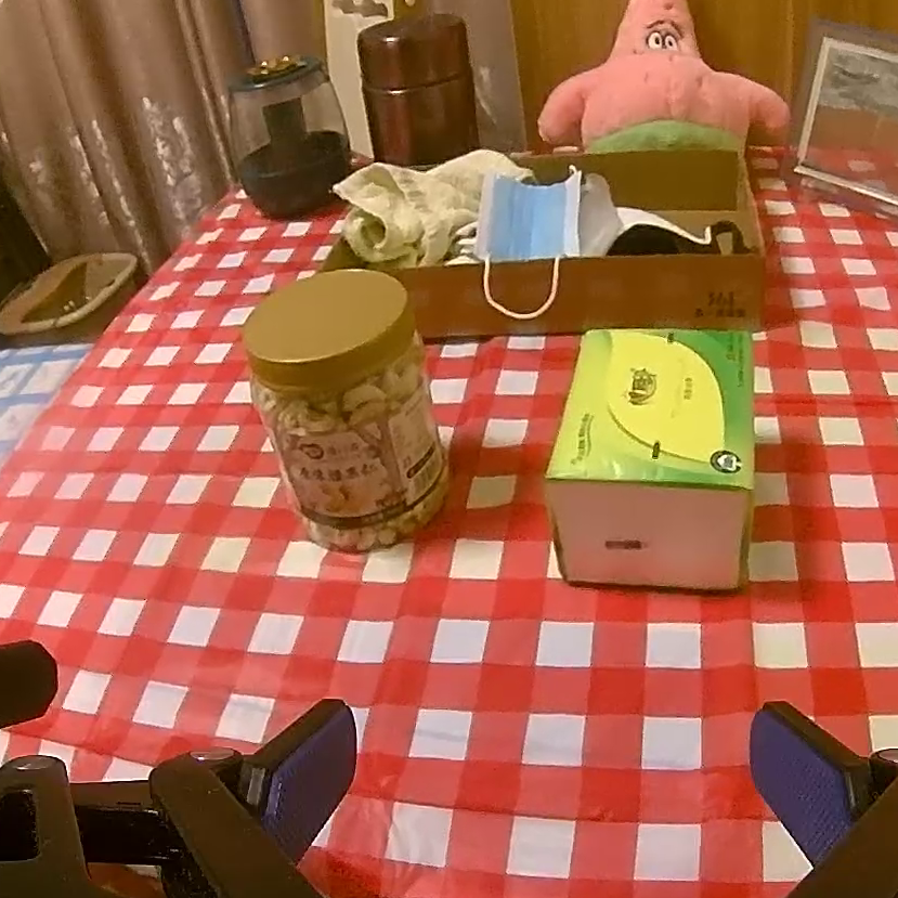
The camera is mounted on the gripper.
[request] What width must the gripper clear to close on the green tissue pack at column 649, row 482, in inches?
[reply] 3.7 inches
[request] Hey, which is nearer the camera, the pink starfish plush at column 654, row 77 or the green tissue pack at column 649, row 482?
[reply] the green tissue pack
[request] Could you tell me how long the green tissue pack at column 649, row 482 is in the real world, in inches?
[reply] 5.6 inches
